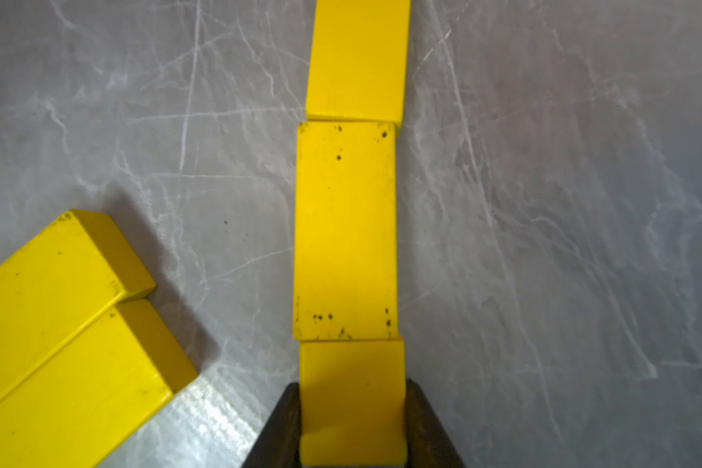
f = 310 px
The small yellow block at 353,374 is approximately 29mm in width.
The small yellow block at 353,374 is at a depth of 87mm.
